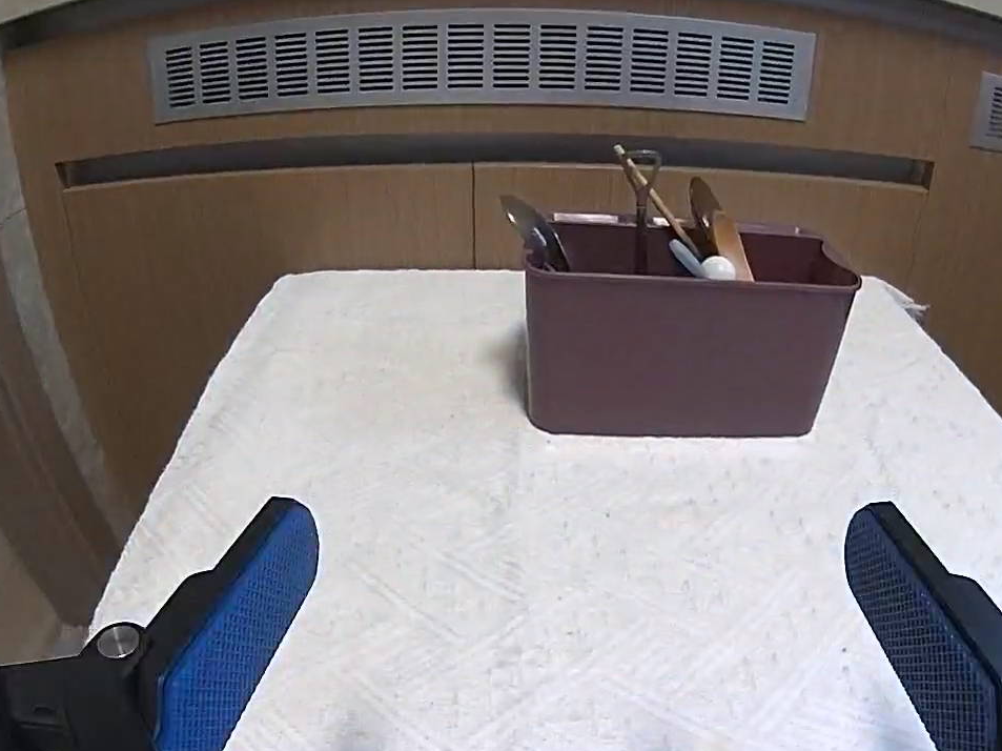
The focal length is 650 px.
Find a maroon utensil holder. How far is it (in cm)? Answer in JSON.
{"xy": [660, 354], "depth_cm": 35.0}
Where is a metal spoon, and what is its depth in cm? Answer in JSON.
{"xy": [532, 226], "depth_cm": 36.7}
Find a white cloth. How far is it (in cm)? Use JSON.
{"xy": [578, 696], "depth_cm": 22.7}
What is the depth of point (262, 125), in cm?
49.9
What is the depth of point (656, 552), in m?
0.299
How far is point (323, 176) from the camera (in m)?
0.528
